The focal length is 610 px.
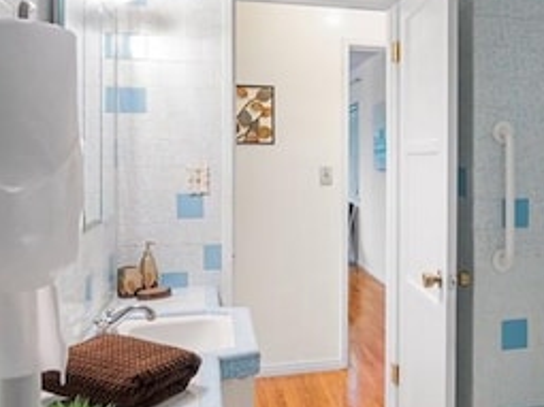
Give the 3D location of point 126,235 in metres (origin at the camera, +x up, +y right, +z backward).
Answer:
(-0.12, -0.55, -2.69)

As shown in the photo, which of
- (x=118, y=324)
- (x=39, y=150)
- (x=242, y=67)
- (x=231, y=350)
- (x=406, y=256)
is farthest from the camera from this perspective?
(x=242, y=67)

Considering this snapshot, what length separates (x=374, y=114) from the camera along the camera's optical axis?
6191 millimetres

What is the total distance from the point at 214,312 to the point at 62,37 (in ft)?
5.83

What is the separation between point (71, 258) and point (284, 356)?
3.25m

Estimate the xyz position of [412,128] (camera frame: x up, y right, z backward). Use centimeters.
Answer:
(29, 56, -233)

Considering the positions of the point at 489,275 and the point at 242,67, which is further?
the point at 242,67

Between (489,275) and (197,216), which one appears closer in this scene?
(489,275)

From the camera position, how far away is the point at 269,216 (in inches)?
142

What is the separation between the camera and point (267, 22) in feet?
11.5

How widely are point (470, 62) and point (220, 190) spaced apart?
3.96 feet

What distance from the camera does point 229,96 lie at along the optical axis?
2.65 meters

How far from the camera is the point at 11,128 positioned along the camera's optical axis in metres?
0.46

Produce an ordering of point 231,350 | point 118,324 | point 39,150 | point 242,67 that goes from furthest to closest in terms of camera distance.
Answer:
1. point 242,67
2. point 118,324
3. point 231,350
4. point 39,150

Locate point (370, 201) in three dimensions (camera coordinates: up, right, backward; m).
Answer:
(0.02, 1.07, -6.46)

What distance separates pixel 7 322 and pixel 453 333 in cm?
165

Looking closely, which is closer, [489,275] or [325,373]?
[489,275]

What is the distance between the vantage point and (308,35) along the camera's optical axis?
140 inches

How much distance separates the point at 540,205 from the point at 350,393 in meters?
1.72

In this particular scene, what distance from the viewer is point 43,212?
47cm

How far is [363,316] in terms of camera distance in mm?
4881

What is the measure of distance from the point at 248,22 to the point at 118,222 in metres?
1.47

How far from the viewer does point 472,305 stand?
2049mm
